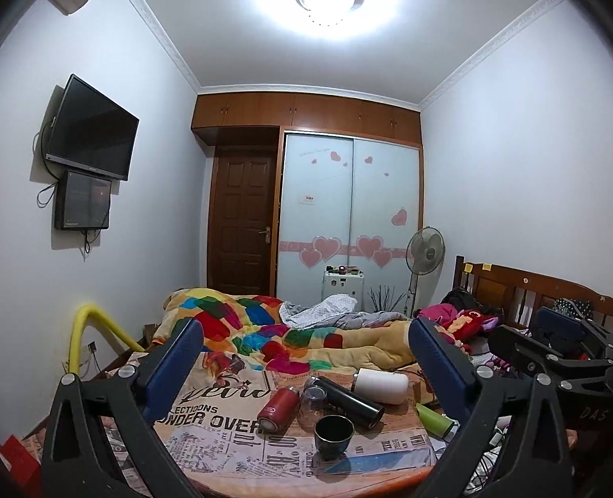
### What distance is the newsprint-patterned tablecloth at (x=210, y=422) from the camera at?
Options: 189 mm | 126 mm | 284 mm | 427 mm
427 mm

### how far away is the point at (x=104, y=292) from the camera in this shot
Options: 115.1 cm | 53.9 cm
115.1 cm

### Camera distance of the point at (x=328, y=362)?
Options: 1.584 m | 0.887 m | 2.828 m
0.887 m

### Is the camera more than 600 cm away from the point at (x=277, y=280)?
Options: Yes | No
No

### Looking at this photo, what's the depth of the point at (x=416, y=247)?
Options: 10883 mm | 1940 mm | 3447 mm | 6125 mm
1940 mm

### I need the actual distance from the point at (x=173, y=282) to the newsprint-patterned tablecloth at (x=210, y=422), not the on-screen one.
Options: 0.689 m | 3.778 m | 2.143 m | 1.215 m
2.143 m

